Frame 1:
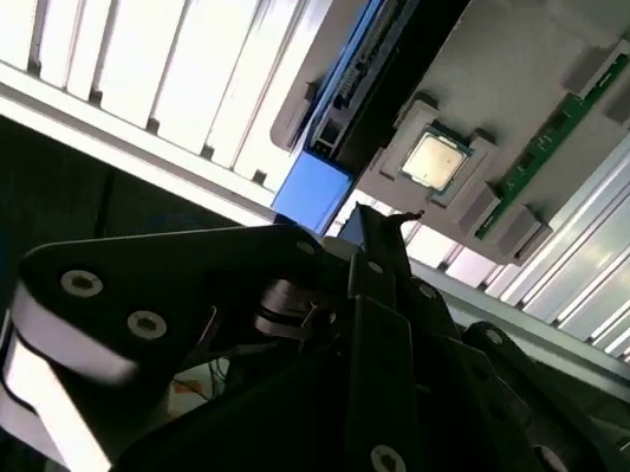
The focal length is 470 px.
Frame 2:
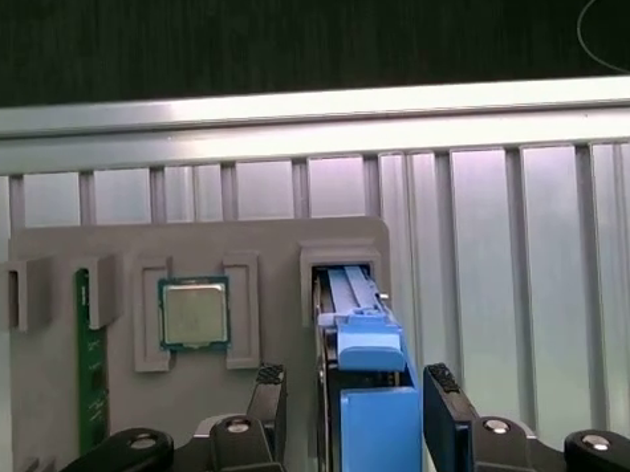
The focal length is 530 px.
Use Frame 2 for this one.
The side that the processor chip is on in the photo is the left.
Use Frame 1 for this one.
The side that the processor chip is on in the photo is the right.
